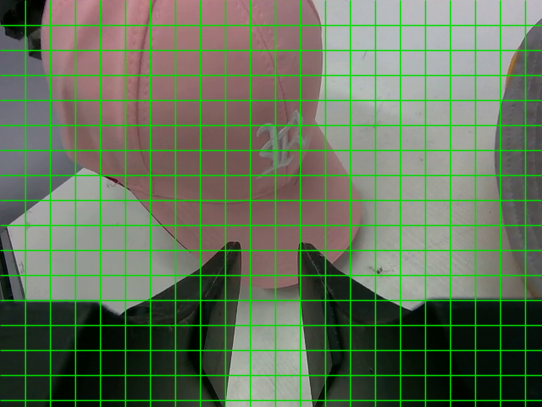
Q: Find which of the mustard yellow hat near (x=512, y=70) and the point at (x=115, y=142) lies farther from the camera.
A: the mustard yellow hat near (x=512, y=70)
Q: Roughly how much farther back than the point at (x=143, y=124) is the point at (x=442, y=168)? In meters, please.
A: approximately 0.145m
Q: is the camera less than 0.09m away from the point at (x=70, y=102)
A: nope
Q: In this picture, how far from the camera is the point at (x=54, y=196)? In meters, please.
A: approximately 0.466m
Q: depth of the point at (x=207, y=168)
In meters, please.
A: approximately 0.192m
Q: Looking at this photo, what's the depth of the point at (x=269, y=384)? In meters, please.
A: approximately 0.254m
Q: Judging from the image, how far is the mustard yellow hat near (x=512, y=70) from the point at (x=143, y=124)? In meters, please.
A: approximately 0.225m
